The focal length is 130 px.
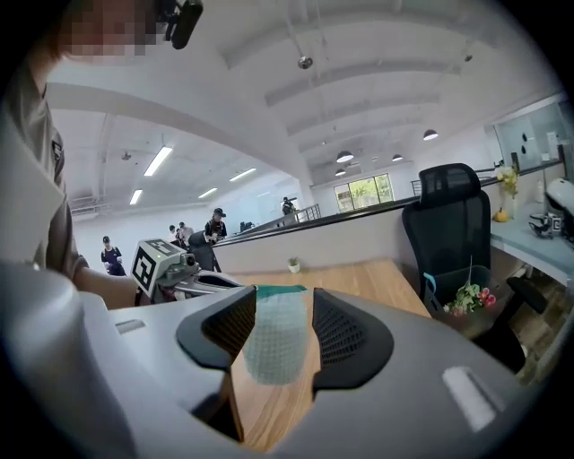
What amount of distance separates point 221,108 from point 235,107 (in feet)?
1.276

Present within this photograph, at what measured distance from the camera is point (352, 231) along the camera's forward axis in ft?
2.196

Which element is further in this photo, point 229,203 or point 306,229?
point 229,203

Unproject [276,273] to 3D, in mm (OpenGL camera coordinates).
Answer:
(-59, -313, -837)

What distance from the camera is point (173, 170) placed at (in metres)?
3.682

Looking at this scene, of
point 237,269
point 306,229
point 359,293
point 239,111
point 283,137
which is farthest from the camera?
point 283,137

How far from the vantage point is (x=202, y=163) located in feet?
13.371

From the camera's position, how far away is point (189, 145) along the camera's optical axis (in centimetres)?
293.0

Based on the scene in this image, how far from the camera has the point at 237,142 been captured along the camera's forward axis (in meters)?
1.596

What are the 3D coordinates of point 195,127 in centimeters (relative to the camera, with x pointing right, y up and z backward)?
(-89.9, 97.4, -103.5)

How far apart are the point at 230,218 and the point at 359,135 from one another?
6662 millimetres

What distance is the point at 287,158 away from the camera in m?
3.589

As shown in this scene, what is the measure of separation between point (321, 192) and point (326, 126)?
3.037 metres

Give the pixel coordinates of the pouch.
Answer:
[276,337]

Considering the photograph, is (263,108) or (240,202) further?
(240,202)

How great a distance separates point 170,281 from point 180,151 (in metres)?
4.529

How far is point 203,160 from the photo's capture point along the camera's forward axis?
3.885 meters

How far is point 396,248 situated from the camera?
596 mm
